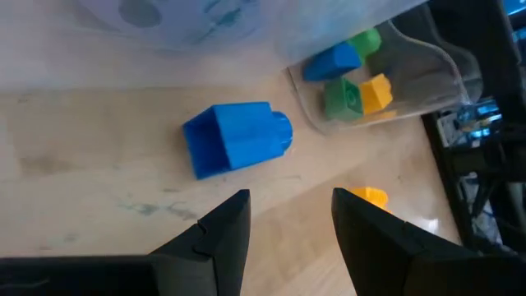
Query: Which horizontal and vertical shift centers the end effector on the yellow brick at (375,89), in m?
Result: 0.094 metres right and 0.024 metres up.
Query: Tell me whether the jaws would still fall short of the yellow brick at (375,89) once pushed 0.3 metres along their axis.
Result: No.
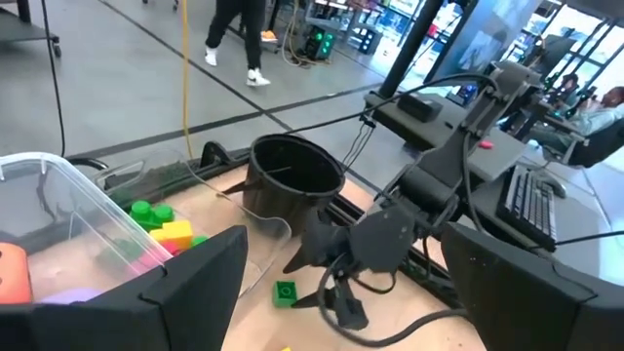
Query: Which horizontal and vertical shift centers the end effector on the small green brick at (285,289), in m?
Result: 0.056 metres left and 0.267 metres down.
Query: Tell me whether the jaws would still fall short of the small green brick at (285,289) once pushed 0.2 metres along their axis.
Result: Yes.
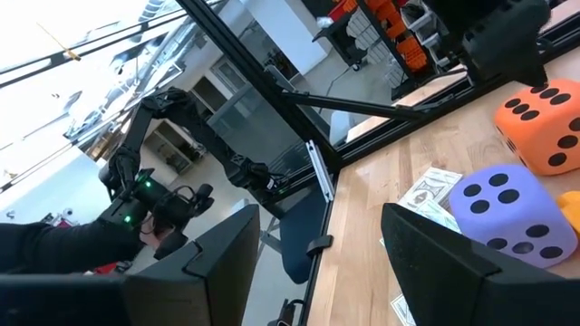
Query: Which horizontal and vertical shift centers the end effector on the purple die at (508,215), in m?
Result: 0.183 metres right and 0.078 metres down.
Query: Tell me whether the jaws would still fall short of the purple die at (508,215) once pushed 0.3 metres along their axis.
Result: No.
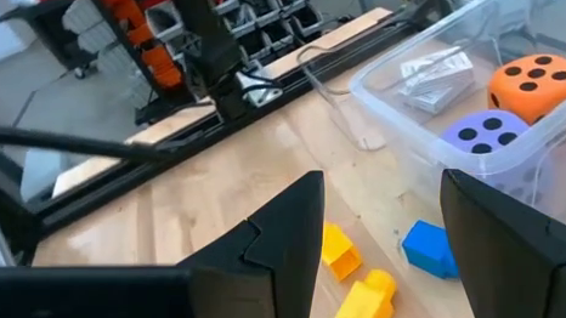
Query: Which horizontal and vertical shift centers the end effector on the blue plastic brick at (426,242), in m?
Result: 0.064 metres right and 0.172 metres down.
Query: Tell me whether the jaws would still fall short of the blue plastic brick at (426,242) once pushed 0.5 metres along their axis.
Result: No.
